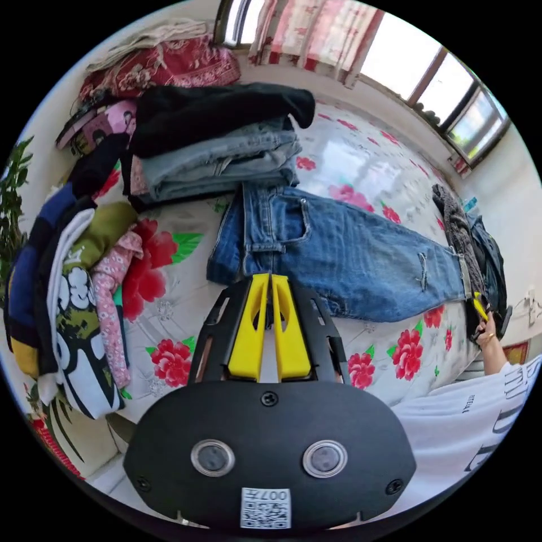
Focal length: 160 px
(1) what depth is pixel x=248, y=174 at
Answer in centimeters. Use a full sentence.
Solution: Pixel x=248, y=174 sits 26 cm from the camera.
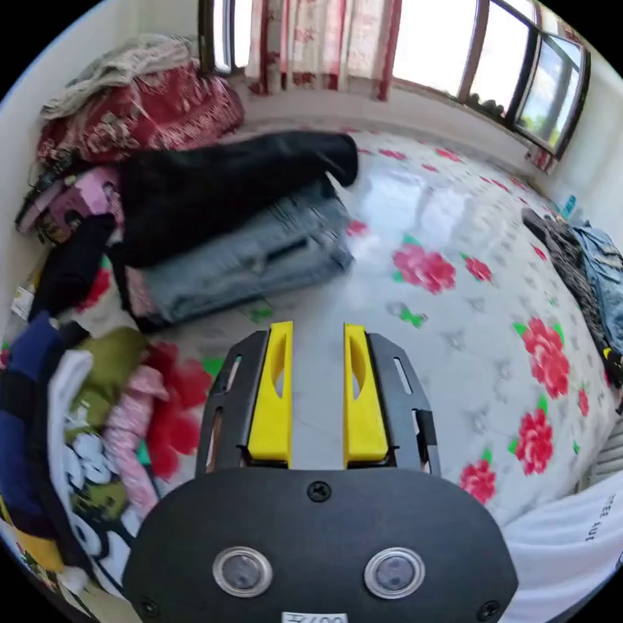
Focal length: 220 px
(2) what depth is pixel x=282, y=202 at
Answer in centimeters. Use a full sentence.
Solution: Pixel x=282, y=202 sits 27 cm from the camera.
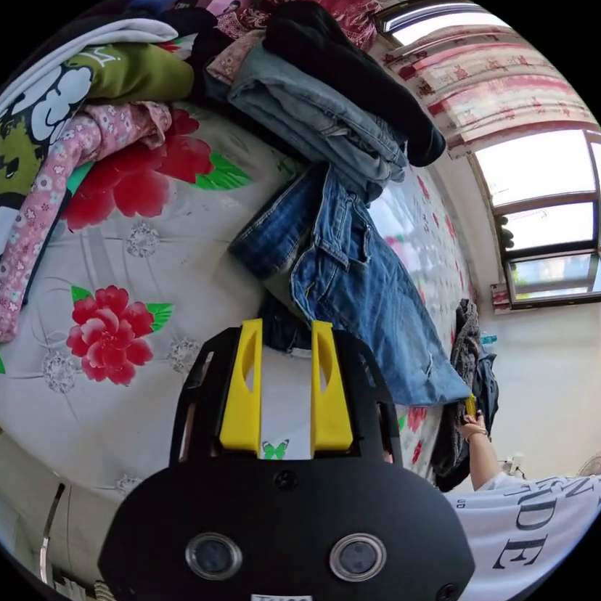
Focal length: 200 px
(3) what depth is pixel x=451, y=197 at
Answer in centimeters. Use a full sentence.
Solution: Pixel x=451, y=197 sits 138 cm from the camera.
